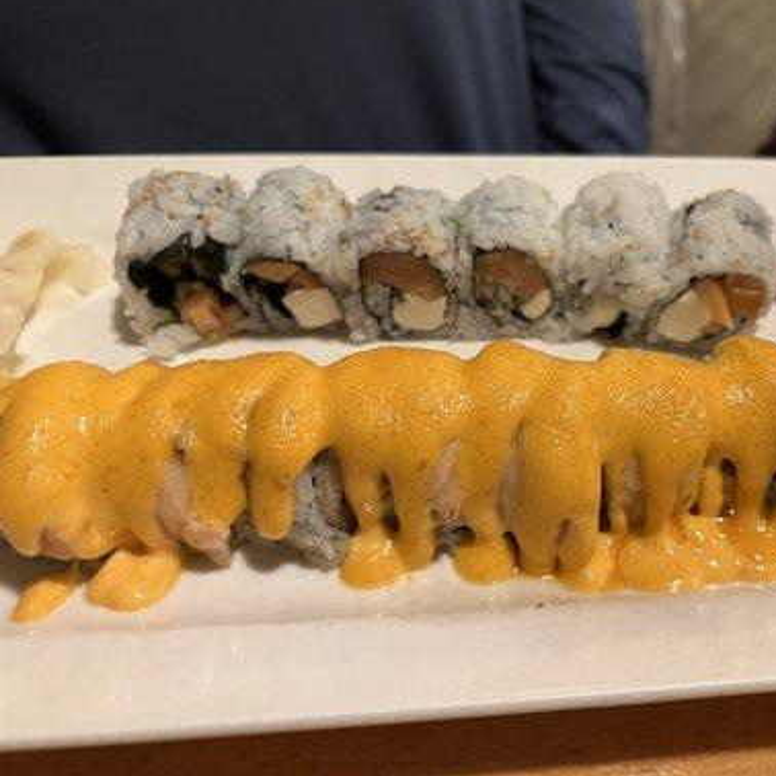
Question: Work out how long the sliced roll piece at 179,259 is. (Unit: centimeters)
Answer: 4

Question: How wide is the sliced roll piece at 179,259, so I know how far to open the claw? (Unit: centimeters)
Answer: 3

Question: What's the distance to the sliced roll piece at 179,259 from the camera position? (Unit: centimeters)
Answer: 35

